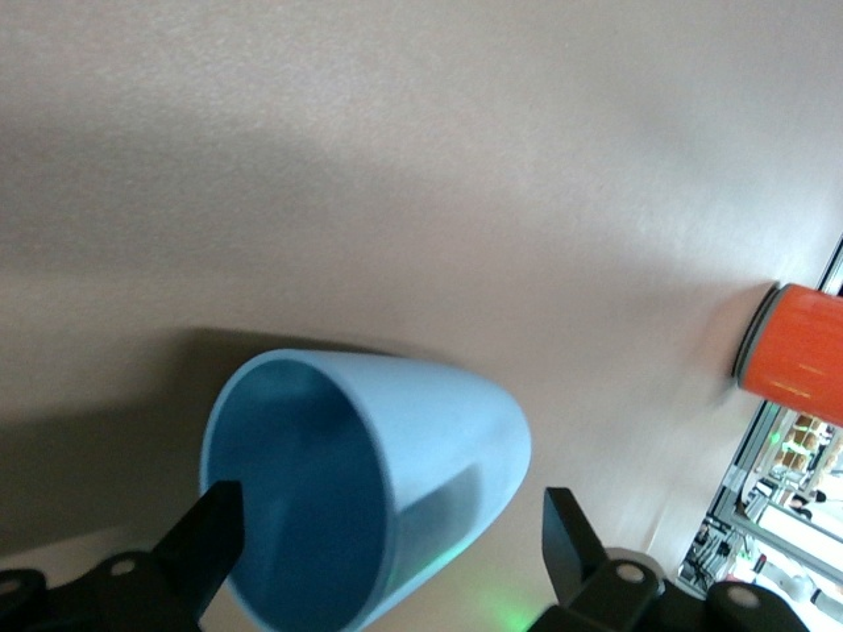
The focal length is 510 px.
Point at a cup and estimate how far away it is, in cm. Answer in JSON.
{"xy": [441, 421], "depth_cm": 15.1}
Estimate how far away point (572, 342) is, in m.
0.319
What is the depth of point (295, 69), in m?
0.134
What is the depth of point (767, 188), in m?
0.526
